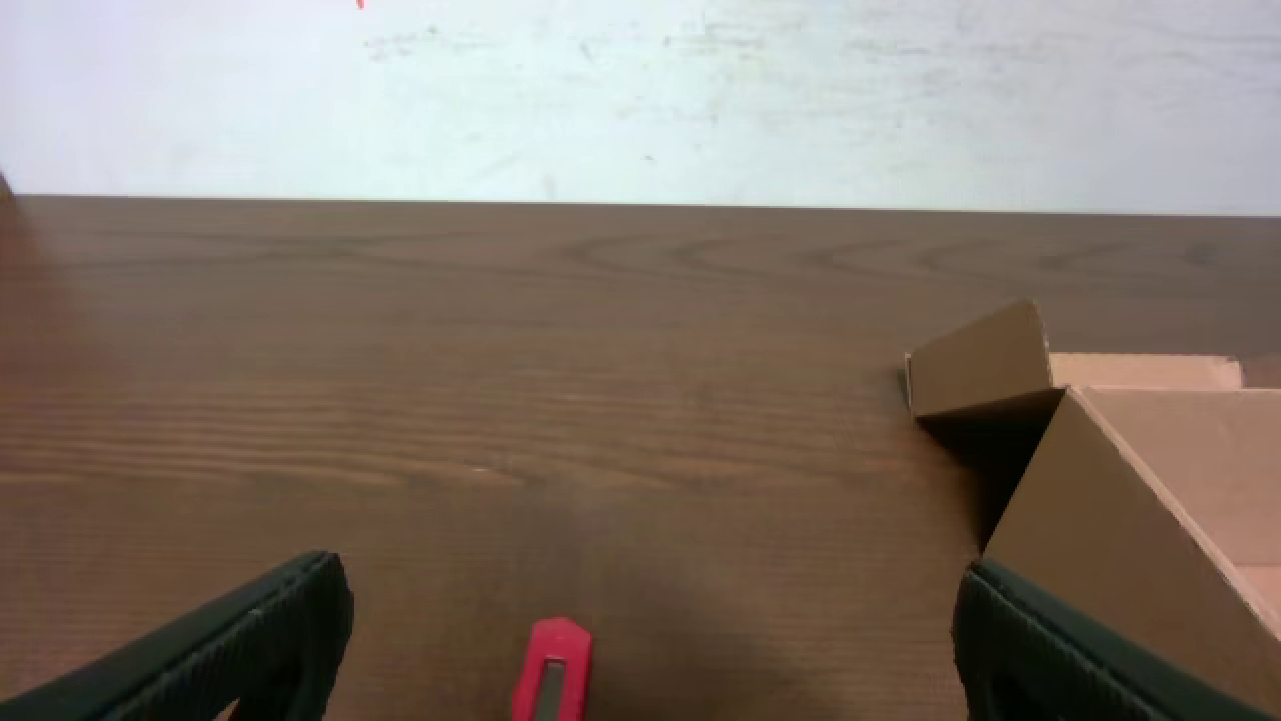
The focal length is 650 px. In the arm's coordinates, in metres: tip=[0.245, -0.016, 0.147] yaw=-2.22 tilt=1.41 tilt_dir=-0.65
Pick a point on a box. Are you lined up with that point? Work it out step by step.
Box: pixel (1141, 519)
Where the gripper would land, going straight down: below the image
Gap right in the image ~ 0.158 m
Gap up in the image ~ 0.080 m
Image right, in the arm's axes = (cos(yaw), sin(yaw)) = (cos(-2.22), sin(-2.22)) = (-0.605, -0.797)
Image up, in the arm's axes = (-sin(yaw), cos(yaw)) = (0.797, -0.605)
Move = gap right * image right + gap up * image up = 0.158 * (-0.605, -0.797) + 0.080 * (0.797, -0.605) = (-0.032, -0.174) m
Target = tip + move = (0.245, -0.016) + (-0.032, -0.174) = (0.213, -0.190) m
Distance to move = sqrt((-0.032)**2 + (-0.174)**2) = 0.177 m
Lined up (within 0.02 m)? 0.177 >= 0.02, so no
